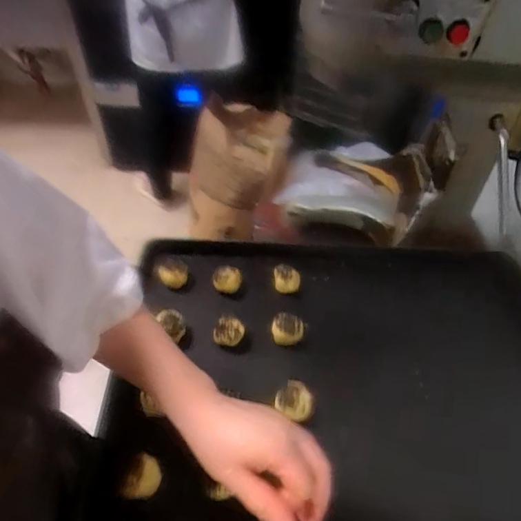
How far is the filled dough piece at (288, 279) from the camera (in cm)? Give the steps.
Endpoints: (287, 265), (287, 294)
Actual size ~ 4.4 cm
Apparent size = 294 - 265 = 29 px
Focal length ~ 430 px
Depth = focal length * actual size / apparent size = 430 * 4.4 / 29 = 65.2 cm
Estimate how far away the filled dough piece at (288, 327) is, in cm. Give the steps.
Endpoints: (270, 328), (305, 328)
Actual size ~ 4.8 cm
Apparent size = 305 - 270 = 35 px
Depth = focal length * actual size / apparent size = 430 * 4.8 / 35 = 59.0 cm
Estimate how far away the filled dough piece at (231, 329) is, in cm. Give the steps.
Endpoints: (212, 331), (245, 331)
Actual size ~ 4.4 cm
Apparent size = 245 - 212 = 33 px
Depth = focal length * actual size / apparent size = 430 * 4.4 / 33 = 57.3 cm
